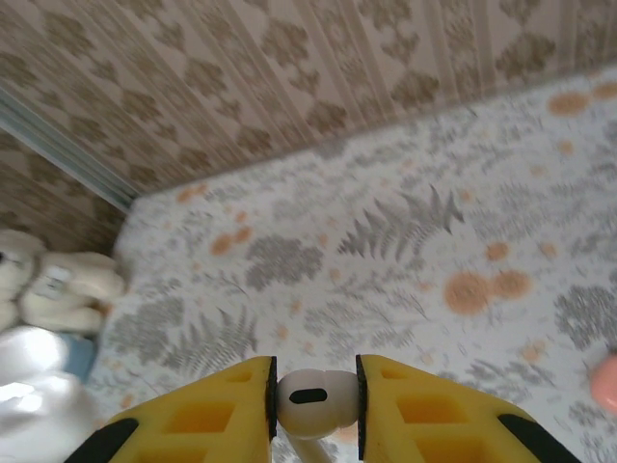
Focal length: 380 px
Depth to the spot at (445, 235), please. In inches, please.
About 16.8 in
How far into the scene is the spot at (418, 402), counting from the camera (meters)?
About 0.071 m
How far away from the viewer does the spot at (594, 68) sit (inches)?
About 18.0 in
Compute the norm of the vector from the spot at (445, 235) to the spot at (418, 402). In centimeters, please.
About 38.0 cm
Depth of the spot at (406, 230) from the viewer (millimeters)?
About 454 mm
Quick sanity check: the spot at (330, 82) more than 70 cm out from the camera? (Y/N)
N
